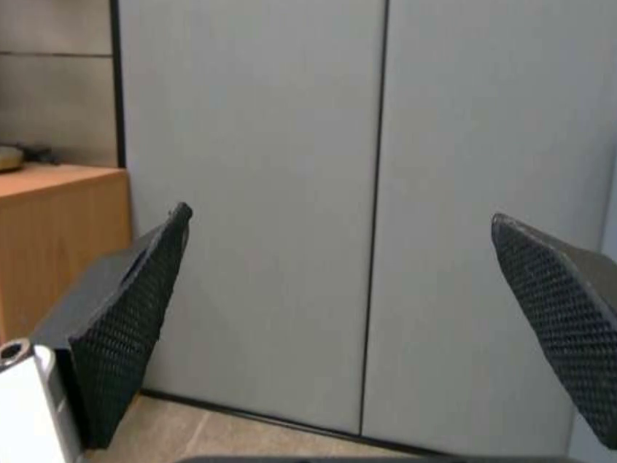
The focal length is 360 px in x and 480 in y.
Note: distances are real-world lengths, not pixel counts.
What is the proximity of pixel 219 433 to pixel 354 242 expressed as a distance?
440 mm

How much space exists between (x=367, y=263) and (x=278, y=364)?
0.268 meters

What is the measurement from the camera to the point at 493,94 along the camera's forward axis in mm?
612

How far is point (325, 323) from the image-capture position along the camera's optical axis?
2.479ft

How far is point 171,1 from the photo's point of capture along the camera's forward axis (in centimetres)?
69.7

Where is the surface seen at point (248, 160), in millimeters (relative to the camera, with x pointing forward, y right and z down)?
(723, -122, -109)

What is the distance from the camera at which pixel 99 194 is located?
0.700 meters

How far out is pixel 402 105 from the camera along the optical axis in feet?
2.121

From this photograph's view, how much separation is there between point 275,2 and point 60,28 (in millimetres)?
470

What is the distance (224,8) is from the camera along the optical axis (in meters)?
0.679

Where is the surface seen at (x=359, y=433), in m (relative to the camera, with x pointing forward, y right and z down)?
(0.788, 0.114, 0.339)

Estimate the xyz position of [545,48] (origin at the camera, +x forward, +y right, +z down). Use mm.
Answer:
(584, 398, -231)

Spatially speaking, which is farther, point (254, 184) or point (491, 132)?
point (254, 184)

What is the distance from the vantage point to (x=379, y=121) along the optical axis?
2.168 ft

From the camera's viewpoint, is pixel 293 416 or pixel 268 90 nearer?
pixel 268 90

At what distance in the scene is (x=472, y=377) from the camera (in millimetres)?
710

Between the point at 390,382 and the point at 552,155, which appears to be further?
the point at 390,382

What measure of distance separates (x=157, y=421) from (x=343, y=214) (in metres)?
0.552

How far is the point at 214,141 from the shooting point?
0.731 meters

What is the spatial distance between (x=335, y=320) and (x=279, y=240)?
173mm

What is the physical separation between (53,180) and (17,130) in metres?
0.301
